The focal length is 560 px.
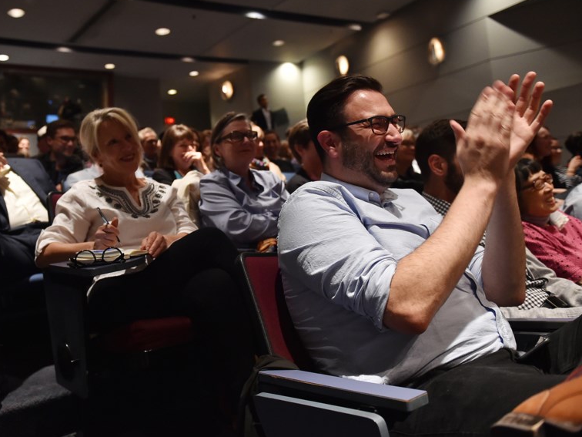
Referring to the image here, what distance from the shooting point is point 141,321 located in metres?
1.85

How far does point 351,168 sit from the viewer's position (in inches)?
54.8

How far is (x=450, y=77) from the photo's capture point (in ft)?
24.5

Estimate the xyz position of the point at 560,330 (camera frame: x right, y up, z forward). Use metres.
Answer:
(0.55, -0.23, 1.17)

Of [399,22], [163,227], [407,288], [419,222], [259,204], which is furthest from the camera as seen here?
[399,22]

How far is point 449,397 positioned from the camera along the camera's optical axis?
987 mm

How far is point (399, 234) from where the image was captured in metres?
1.31

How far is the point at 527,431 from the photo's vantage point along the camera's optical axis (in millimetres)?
650

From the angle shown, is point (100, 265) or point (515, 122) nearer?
point (515, 122)

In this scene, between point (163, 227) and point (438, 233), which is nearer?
point (438, 233)

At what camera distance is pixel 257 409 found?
1.09 m

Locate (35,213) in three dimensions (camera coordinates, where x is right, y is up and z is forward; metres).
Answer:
(-1.29, 0.03, 2.73)

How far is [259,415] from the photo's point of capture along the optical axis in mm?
1089

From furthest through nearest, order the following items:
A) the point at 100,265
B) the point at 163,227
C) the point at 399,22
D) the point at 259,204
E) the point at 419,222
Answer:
the point at 399,22 > the point at 259,204 > the point at 163,227 > the point at 100,265 > the point at 419,222

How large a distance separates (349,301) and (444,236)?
222 millimetres

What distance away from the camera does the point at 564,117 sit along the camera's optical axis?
678 centimetres

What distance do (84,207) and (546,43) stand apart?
6270mm

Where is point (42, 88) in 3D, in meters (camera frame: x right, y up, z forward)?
(-4.00, 2.10, 8.79)

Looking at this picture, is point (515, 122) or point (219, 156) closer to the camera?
point (515, 122)

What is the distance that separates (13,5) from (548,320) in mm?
6909

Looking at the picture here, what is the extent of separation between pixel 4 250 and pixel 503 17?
6459mm

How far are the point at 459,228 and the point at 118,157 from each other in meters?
1.65

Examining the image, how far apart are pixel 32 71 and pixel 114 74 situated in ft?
4.47
